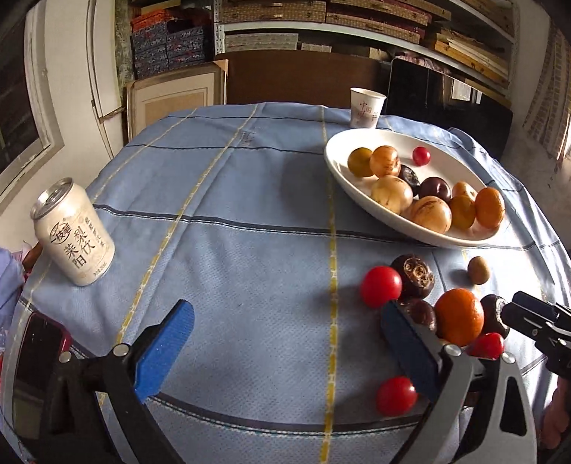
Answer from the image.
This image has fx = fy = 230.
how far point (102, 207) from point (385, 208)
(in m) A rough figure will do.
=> about 0.33 metres
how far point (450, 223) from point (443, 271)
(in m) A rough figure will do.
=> about 0.05 metres
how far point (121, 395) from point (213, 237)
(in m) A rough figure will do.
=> about 0.17 metres
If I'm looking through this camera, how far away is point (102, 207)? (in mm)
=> about 229 millimetres
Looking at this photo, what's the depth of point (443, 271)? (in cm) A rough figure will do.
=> about 18 centimetres
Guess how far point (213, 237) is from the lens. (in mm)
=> about 206 millimetres
